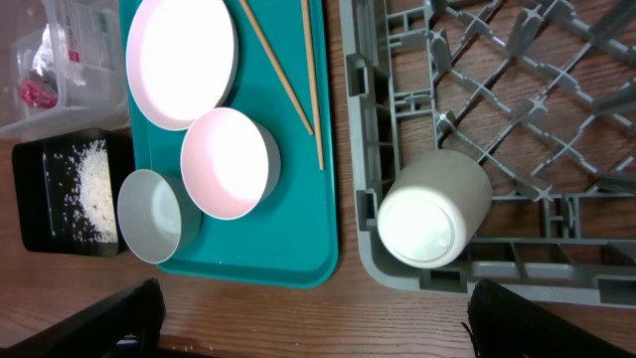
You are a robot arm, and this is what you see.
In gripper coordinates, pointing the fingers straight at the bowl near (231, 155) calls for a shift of 10.3 centimeters left and 6.5 centimeters down.
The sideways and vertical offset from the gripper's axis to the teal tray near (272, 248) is 5.2 centimeters left and 16.4 centimeters down.
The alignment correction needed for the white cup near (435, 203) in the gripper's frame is 7.2 centimeters right and 2.3 centimeters down.
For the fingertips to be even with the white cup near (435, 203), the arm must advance 9.9 centimeters.
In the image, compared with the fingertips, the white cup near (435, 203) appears higher.
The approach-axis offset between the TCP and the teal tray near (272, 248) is 24.2 centimeters.
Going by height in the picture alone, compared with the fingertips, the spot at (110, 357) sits lower.
